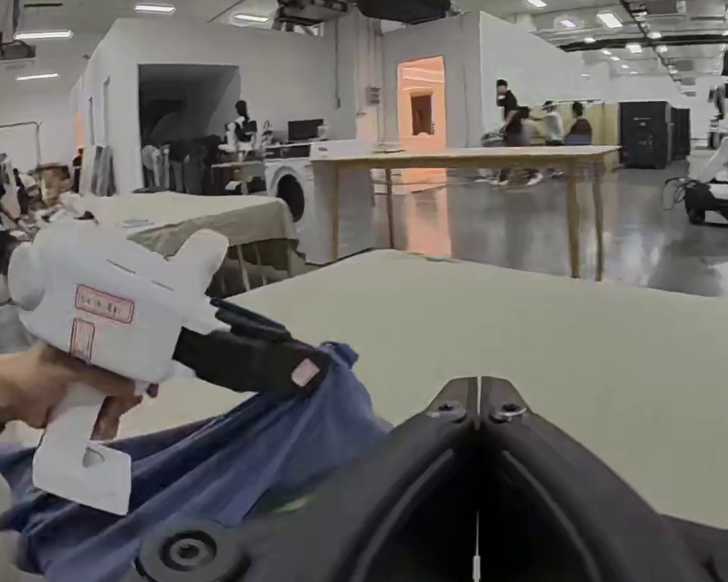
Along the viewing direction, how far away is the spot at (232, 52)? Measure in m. The depth is 6.51 meters.
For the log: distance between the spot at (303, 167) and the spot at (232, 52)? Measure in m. It comes to 5.37 meters.
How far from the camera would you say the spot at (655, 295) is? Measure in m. The camera is 0.80 meters from the spot at (655, 295).
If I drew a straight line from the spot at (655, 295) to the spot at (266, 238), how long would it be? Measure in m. It comes to 1.77 meters.
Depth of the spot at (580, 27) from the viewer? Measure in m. Depth: 6.54 meters.
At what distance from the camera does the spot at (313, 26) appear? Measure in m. 7.36 meters or so.
